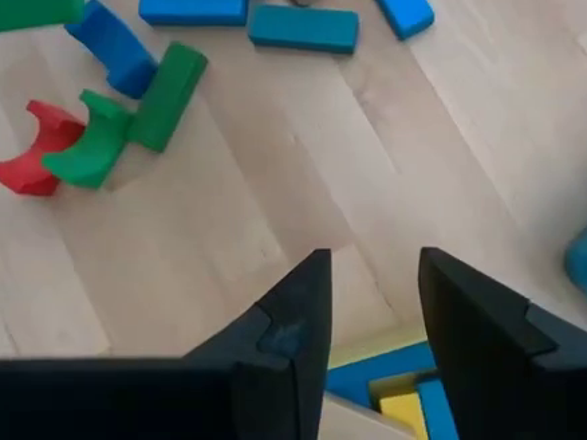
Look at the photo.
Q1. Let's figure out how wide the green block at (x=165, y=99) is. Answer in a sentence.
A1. The true width of the green block at (x=165, y=99) is 27 millimeters.

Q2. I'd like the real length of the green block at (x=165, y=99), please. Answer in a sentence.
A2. The real-world length of the green block at (x=165, y=99) comes to approximately 75 millimeters.

